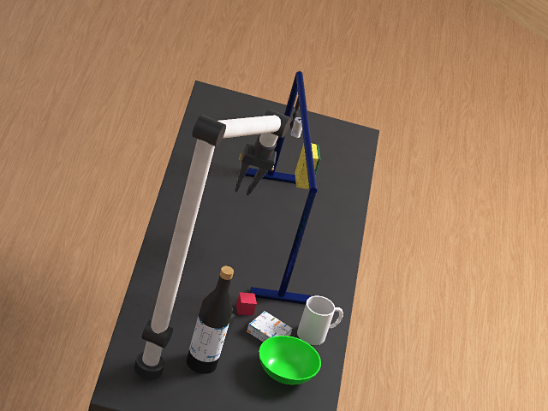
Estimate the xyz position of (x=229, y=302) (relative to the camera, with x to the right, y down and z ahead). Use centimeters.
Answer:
(-10.7, 23.1, 412.7)

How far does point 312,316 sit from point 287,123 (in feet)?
1.679

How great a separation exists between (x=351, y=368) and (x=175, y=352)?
1597 millimetres

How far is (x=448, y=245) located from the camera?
6.450m

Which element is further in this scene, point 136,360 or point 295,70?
point 295,70

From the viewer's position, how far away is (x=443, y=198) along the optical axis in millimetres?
6684

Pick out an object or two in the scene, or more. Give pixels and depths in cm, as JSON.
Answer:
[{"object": "bowl", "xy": [289, 360], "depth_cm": 433.4}, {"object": "bottle", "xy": [211, 326], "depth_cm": 413.9}]

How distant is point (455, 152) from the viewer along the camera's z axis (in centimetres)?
695.7

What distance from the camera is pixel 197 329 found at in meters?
4.172

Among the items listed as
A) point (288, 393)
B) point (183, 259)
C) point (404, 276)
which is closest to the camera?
point (183, 259)

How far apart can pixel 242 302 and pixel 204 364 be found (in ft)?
0.857

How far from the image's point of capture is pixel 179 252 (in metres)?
3.948

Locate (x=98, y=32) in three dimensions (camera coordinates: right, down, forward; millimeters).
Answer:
(-710, -703, 7054)

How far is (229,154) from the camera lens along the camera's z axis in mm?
4985

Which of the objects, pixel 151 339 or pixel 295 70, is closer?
pixel 151 339

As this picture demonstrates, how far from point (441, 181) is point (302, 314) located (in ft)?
8.108

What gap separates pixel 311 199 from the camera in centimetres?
432.3

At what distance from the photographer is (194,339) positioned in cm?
419.0
